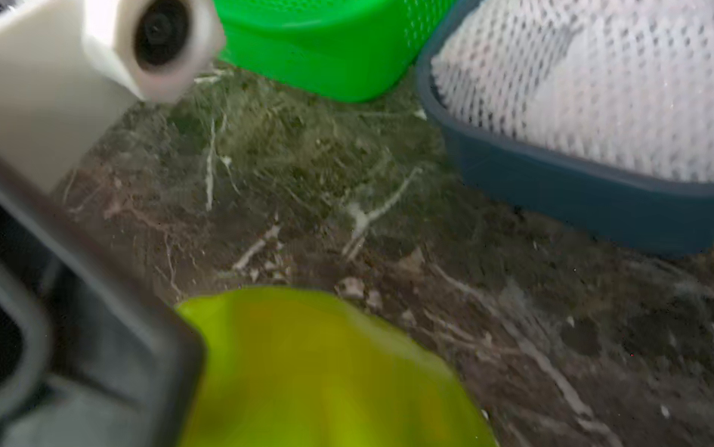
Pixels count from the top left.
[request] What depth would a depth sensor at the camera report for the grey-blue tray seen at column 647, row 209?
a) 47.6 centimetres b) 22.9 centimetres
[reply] b
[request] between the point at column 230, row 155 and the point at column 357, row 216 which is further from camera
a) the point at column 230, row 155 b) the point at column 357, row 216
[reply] a
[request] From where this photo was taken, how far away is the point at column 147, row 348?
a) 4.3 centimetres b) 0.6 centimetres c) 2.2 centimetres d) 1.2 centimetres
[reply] a
